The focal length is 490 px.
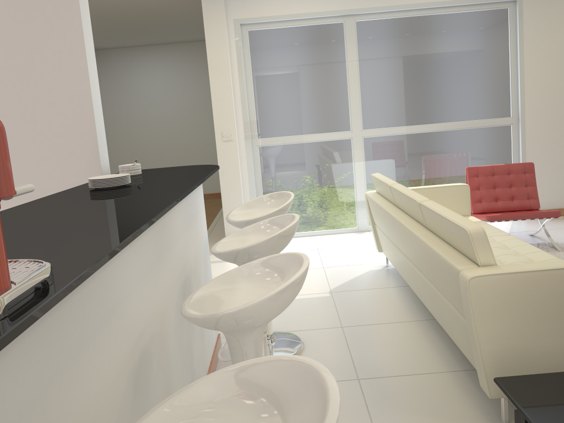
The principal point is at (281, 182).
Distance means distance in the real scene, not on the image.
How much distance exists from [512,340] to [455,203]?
8.36ft

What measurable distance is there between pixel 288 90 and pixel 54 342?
5139mm

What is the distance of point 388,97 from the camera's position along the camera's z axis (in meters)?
5.96

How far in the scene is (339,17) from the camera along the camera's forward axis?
5.82m

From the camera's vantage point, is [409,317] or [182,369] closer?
[182,369]

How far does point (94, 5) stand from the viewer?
6459 millimetres

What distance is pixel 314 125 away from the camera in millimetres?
5993

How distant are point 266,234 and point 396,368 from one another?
1143 millimetres

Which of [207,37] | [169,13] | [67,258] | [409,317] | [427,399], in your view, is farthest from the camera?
[169,13]

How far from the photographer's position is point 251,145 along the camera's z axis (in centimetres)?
600

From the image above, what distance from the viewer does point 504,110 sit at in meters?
5.99

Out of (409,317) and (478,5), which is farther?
(478,5)

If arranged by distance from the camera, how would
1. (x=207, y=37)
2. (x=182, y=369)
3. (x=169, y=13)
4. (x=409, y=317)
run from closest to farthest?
(x=182, y=369) < (x=409, y=317) < (x=207, y=37) < (x=169, y=13)

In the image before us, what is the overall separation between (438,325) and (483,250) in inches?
51.7

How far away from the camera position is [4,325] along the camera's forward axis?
73cm

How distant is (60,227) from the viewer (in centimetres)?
149

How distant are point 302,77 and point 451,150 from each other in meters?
2.05

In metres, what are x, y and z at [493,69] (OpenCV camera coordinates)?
(2.57, -1.38, 5.92)

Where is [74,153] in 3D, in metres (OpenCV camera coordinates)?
(-1.32, -0.18, 3.09)

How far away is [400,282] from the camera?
13.9ft

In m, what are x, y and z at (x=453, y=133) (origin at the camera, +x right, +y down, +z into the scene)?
(2.12, -0.61, 6.02)

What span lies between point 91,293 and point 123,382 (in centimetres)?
35

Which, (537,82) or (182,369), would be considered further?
(537,82)
